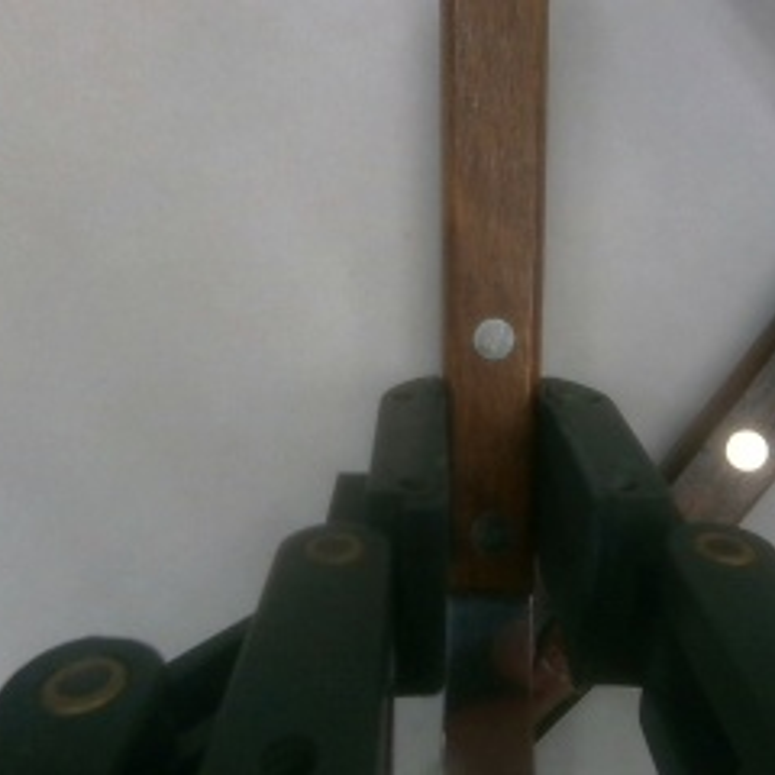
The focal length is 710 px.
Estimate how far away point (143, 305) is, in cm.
11.9
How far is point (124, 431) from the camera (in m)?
0.118
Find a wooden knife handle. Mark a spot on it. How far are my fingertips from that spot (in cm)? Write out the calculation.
Where the fingertips would meet: pixel (484, 430), depth ≈ 11.2 cm
Wooden knife handle: pixel (492, 243), depth ≈ 8.6 cm
Forward = object depth − fingertip depth = 8.6 − 11.2 = -2.6 cm
Right of the fingertips ≈ -0.1 cm
Down from the fingertips ≈ -2.4 cm
Distance = √(forward² + right² + down²) = √((-2.6)² + (-0.1)² + (-2.4)²) = 3.5 cm
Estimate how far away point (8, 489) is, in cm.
11.9
